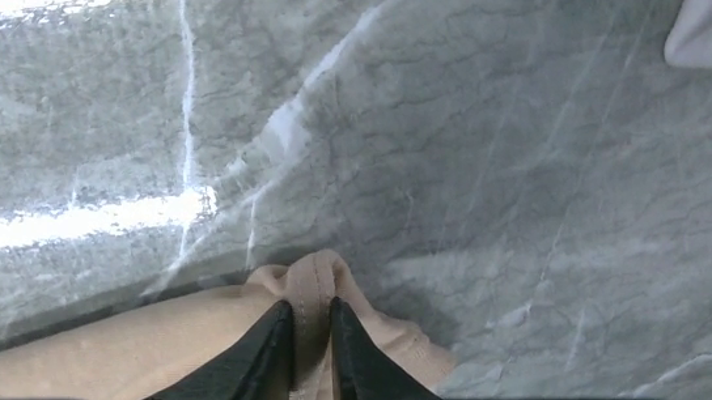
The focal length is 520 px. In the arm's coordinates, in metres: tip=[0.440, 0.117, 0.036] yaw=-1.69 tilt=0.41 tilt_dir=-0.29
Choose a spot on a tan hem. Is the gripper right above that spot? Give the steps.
Tan hem: at (320, 266)
Going straight down, the gripper lands at: (310, 302)
Error right in the image ~ 0.003 m
Error up in the image ~ 0.007 m
Image right, in the arm's axes = (cos(yaw), sin(yaw)) = (cos(-1.69), sin(-1.69)) = (-0.119, -0.993)
Image up, in the arm's axes = (-sin(yaw), cos(yaw)) = (0.993, -0.119)
Move = error right * image right + error up * image up = 0.003 * (-0.119, -0.993) + 0.007 * (0.993, -0.119) = (0.007, -0.004) m
Goal = tip + move = (0.440, 0.117) + (0.007, -0.004) = (0.447, 0.113) m
Length of the move = sqrt(0.007**2 + (-0.004)**2) = 0.008 m
Lined up (within 0.02 m)? 0.008 < 0.02, so yes
